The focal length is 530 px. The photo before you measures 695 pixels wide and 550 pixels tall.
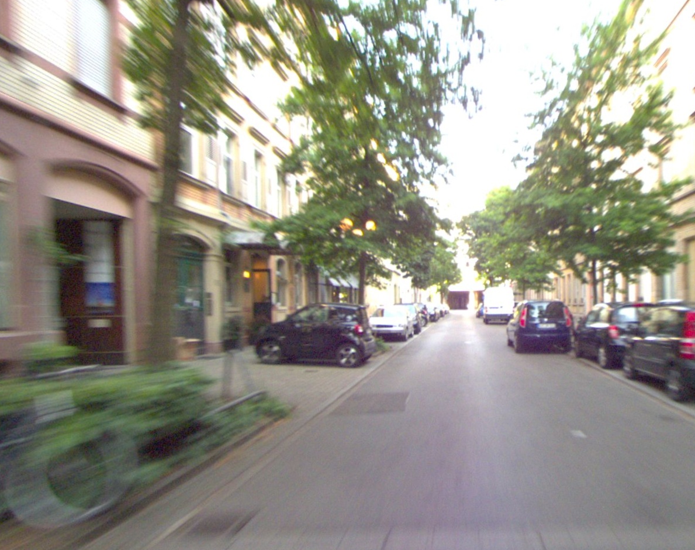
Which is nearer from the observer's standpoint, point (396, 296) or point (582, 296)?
point (582, 296)

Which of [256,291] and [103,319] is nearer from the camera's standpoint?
[103,319]

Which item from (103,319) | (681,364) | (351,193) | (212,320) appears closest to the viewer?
(681,364)

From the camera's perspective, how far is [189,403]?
18.1 ft

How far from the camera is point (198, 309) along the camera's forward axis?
625 inches

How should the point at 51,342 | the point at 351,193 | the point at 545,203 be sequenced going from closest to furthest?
the point at 51,342, the point at 545,203, the point at 351,193

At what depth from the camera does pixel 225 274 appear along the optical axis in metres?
17.8

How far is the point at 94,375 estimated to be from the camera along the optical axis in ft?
40.6

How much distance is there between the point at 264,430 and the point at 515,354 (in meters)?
9.65

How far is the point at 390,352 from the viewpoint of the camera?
17.4 m

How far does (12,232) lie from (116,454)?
6.93 m

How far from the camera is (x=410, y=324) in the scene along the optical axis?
22.3 metres

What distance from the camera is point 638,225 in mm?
13255

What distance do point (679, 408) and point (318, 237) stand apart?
32.8 ft

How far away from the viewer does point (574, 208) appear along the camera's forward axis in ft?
50.4

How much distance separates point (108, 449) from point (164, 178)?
126 inches

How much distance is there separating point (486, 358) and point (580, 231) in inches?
252

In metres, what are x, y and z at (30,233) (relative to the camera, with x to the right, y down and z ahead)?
(-4.90, -0.61, 10.01)

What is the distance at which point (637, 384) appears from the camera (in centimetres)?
887

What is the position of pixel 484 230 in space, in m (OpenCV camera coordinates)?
(4.52, -1.44, 16.81)

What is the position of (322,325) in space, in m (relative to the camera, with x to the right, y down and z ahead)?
(-0.46, 1.23, 13.12)

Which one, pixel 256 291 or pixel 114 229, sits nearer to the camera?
pixel 114 229

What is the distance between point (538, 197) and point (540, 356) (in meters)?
4.80
